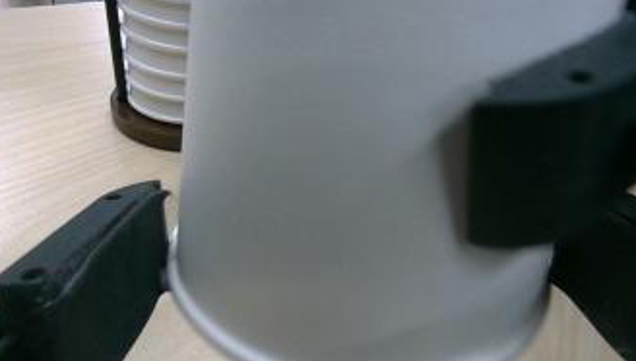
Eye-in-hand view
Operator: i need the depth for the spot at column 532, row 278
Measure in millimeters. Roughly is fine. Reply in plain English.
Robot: The camera is 67 mm from the spot at column 532, row 278.
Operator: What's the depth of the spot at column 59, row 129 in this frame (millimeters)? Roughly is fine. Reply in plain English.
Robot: It's about 266 mm away.
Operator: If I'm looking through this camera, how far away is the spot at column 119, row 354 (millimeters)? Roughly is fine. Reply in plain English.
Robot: It's about 75 mm away.
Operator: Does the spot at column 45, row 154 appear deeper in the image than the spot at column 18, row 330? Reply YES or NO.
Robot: YES
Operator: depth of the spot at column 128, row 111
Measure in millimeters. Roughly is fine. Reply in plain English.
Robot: That's 269 mm.
